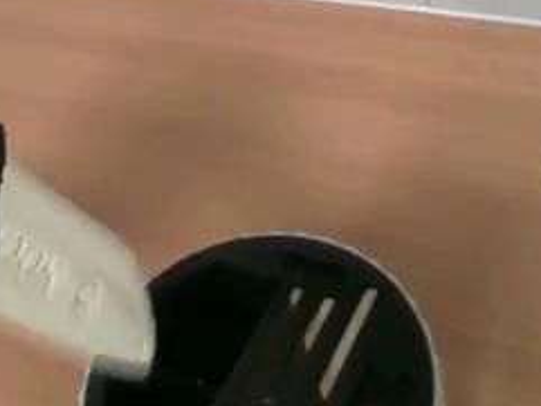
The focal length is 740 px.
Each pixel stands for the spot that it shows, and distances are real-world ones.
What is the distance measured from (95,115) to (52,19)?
0.240 meters

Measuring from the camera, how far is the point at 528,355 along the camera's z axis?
1.693ft

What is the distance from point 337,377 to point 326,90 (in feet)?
1.592

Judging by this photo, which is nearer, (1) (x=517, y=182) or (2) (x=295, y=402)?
(2) (x=295, y=402)

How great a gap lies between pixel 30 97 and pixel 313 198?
1.326 ft

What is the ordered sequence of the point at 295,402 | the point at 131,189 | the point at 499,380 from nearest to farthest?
the point at 295,402, the point at 499,380, the point at 131,189

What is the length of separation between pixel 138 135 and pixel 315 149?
7.76 inches

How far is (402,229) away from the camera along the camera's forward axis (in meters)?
0.610

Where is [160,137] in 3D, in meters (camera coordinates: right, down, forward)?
(-0.116, -0.068, 0.756)

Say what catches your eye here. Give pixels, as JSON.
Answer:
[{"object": "pale blade", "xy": [37, 261]}]

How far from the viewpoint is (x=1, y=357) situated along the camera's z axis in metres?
0.602

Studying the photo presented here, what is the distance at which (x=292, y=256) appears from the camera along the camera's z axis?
350 mm

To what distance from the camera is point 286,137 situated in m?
0.717

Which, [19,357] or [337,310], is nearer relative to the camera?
[337,310]

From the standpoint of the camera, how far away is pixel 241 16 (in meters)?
0.867

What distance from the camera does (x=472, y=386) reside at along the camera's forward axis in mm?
508

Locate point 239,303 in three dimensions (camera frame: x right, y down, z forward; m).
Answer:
(-0.016, 0.047, 0.344)

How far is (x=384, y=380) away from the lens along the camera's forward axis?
0.301 meters
